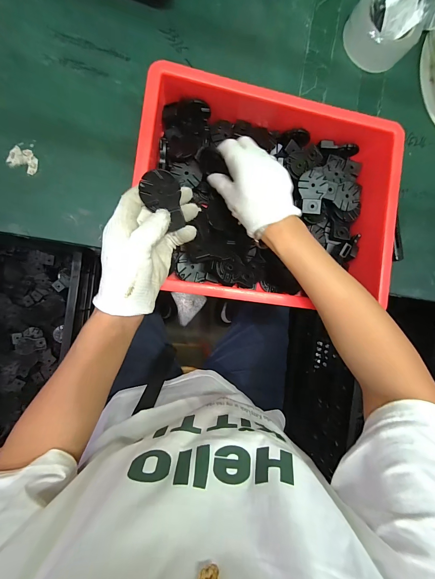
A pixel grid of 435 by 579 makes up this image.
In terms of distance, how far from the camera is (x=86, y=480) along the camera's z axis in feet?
0.840

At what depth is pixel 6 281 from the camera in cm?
67.0

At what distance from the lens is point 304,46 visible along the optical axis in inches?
17.55

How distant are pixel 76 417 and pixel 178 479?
5.35 inches

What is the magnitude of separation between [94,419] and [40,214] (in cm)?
27.7

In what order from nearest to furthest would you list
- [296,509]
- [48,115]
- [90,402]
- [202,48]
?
[296,509] < [90,402] < [48,115] < [202,48]

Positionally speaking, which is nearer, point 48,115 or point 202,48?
point 48,115

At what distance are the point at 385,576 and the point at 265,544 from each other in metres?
0.086

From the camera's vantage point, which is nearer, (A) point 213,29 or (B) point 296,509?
(B) point 296,509

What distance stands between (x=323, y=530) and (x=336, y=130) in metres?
0.463

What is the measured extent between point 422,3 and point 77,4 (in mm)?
505

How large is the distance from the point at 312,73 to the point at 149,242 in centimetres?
41.3

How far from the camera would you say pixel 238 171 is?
0.308 m

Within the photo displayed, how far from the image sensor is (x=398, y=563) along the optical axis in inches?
7.78

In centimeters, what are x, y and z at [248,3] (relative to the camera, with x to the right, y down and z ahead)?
(4.8, -44.6, 43.4)

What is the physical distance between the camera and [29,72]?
36.3 centimetres

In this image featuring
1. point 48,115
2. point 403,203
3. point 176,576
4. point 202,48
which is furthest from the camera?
point 403,203

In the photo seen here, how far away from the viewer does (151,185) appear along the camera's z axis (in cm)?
28.4

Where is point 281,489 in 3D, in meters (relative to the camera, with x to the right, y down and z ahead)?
(0.054, 0.169, 0.235)

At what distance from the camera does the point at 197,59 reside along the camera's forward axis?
419 millimetres

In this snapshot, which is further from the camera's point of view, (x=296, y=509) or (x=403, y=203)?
(x=403, y=203)

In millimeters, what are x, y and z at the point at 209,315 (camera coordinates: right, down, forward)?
(-33, 106, 1111)

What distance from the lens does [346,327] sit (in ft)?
0.986
